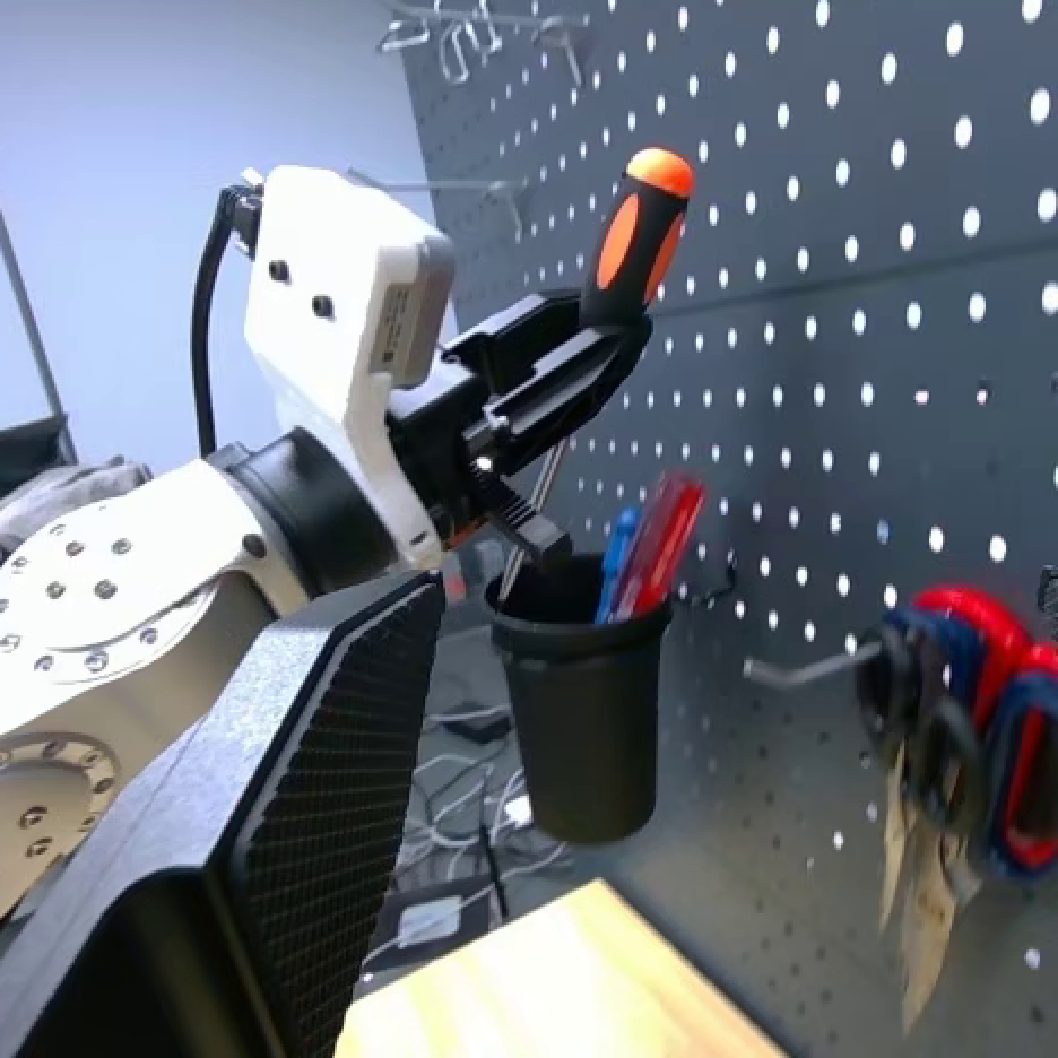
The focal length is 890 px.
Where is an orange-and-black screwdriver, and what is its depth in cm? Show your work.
Position in the image: (647, 215)
Endpoints: (609, 324), (668, 153)
Size in the image = sqrt((668 - 609)^2 + (324 - 153)^2) = 181 px
Actual size ≈ 5.3 cm
Depth = focal length * actual size / size in the image = 890 * 5.3 / 181 = 26.1 cm
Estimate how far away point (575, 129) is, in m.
0.412
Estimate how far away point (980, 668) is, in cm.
25.4
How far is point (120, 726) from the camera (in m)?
0.195
